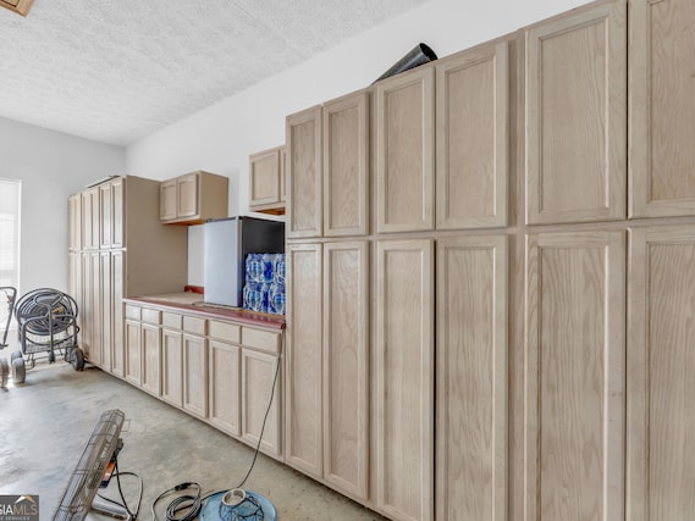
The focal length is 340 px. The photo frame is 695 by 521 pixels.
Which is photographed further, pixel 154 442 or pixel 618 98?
pixel 154 442

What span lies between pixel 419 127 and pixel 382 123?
207 millimetres

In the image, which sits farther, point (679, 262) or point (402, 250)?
point (402, 250)

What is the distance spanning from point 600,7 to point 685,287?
100 centimetres

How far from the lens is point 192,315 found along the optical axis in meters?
2.86

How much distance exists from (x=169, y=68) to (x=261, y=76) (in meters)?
0.82

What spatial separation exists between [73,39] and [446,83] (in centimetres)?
301

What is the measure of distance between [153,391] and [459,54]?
3669mm

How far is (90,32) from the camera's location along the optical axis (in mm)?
2631

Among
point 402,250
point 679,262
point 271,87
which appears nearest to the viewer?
point 679,262

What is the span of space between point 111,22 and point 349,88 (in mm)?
1799

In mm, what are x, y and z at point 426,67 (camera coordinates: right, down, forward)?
(373, -906, 1597)

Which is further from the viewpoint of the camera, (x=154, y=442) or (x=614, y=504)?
(x=154, y=442)

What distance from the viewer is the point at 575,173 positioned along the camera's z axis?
4.10 ft

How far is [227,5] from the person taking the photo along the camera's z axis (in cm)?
235

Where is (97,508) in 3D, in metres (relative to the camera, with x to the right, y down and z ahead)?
(-1.37, 1.36, 1.89)

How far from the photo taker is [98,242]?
13.6 feet

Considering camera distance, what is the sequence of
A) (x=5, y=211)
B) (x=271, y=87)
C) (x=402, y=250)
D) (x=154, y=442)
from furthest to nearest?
(x=5, y=211) → (x=271, y=87) → (x=154, y=442) → (x=402, y=250)

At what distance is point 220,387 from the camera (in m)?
2.64

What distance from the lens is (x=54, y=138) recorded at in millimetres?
4657

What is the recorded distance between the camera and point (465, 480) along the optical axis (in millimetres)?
1505

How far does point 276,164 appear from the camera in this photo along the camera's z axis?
284 cm

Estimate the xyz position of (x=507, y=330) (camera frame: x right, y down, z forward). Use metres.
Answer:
(0.65, 0.28, 1.39)
